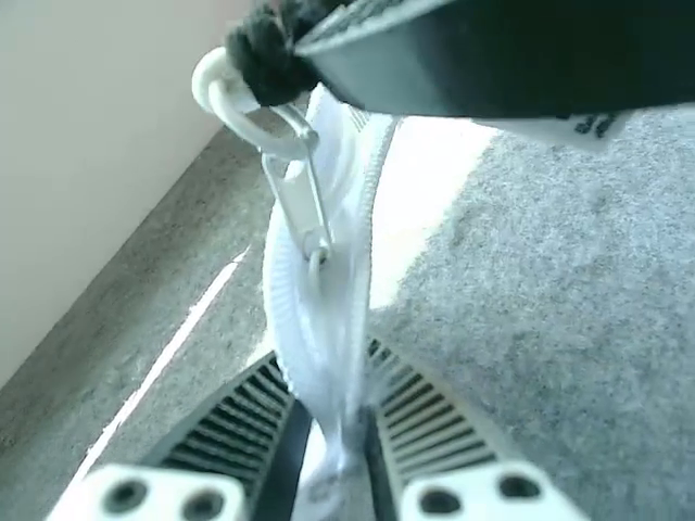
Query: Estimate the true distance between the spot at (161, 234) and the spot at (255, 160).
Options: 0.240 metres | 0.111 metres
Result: 0.111 metres
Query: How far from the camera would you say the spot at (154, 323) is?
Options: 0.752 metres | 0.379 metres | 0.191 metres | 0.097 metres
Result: 0.379 metres
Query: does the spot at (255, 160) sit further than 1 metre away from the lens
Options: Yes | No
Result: No
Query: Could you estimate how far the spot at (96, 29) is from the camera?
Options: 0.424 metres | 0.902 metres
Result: 0.424 metres
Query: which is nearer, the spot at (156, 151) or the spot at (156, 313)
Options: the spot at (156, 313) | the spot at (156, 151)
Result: the spot at (156, 313)
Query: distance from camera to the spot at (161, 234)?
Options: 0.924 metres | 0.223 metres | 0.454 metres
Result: 0.454 metres
